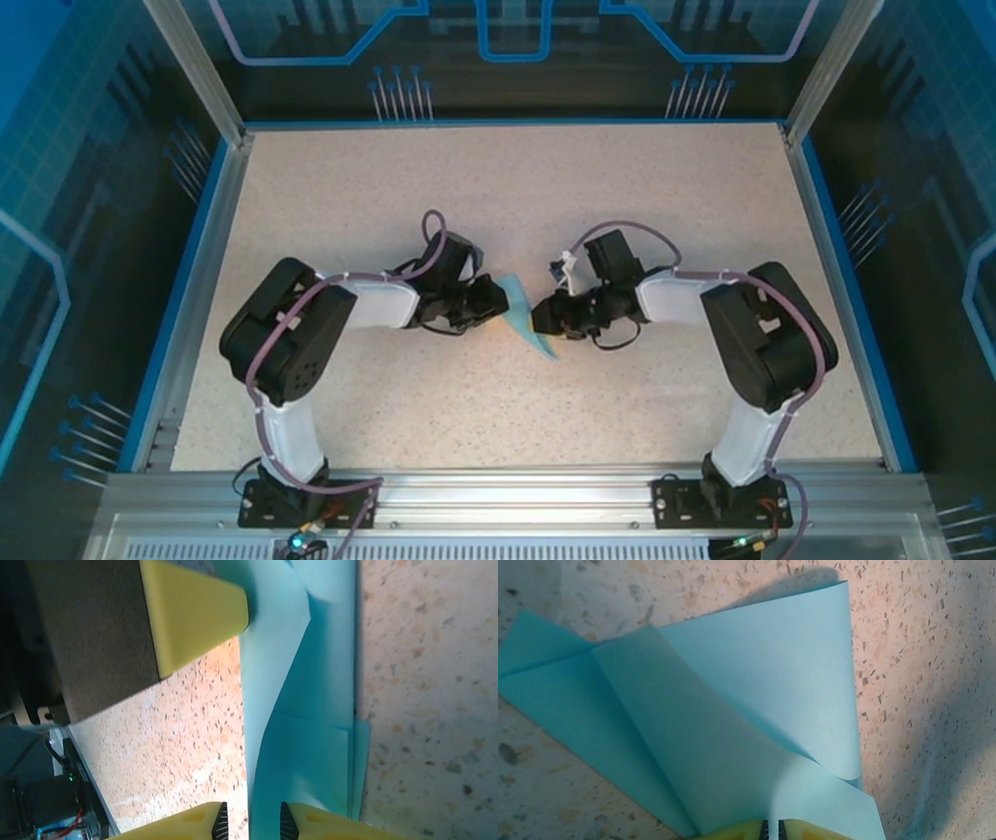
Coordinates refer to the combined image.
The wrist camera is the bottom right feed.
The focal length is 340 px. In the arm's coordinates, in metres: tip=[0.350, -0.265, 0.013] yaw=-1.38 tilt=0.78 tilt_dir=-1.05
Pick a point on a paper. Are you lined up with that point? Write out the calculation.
Paper: at (752, 702)
Spot straight below the gripper: (768, 831)
Gap right in the picture ≈ -0.005 m
Gap up in the picture ≈ 0.038 m
Picture right, in the arm's axes = (cos(yaw), sin(yaw)) = (cos(-1.38), sin(-1.38)) = (0.190, -0.982)
Picture up, in the arm's axes = (-sin(yaw), cos(yaw)) = (0.982, 0.190)
Move = gap right × picture right + gap up × picture up = -0.005 × (0.190, -0.982) + 0.038 × (0.982, 0.190) = (0.036, 0.012) m
New position = tip + move = (0.350, -0.265) + (0.036, 0.012) = (0.386, -0.253) m
Length of the move = √(0.036² + 0.012²) = 0.038 m
Lined up (within 0.02 m)? 0.038 ≥ 0.02, so no
